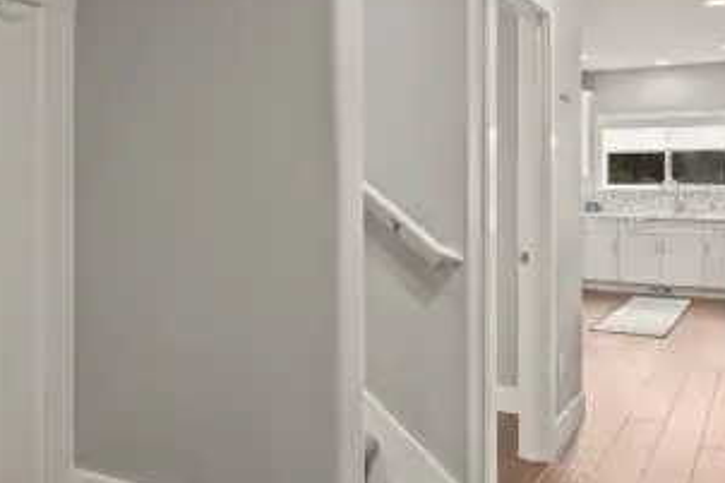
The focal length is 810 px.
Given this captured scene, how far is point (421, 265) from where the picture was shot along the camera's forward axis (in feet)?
9.38

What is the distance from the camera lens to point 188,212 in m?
1.80

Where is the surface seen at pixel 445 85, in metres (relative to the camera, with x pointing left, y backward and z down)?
(-0.28, -2.80, -0.53)

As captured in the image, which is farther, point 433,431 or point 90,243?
point 433,431

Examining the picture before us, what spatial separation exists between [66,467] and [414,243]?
1350mm

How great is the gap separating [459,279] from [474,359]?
0.93 feet

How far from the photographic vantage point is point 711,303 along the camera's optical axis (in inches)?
338

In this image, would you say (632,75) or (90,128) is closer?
(90,128)

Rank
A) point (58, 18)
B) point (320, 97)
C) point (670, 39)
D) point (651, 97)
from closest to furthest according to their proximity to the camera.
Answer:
1. point (320, 97)
2. point (58, 18)
3. point (670, 39)
4. point (651, 97)

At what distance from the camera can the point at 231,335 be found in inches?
68.8

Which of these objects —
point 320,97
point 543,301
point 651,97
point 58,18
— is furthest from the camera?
point 651,97

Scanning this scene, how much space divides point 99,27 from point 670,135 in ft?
29.6

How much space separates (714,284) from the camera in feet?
29.3

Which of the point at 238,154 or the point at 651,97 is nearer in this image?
the point at 238,154

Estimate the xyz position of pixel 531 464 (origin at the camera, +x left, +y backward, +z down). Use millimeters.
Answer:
(-763, -3719, 1014)

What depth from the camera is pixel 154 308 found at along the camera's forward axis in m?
1.85

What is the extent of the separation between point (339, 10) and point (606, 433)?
10.5 ft

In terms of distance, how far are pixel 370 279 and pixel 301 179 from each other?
1.32 metres

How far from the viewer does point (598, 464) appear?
3.72 metres

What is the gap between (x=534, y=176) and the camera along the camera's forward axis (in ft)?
12.3

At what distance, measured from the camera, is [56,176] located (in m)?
1.95

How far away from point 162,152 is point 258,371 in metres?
0.55

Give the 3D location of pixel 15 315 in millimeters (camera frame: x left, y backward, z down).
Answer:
(812, -1864, 174)
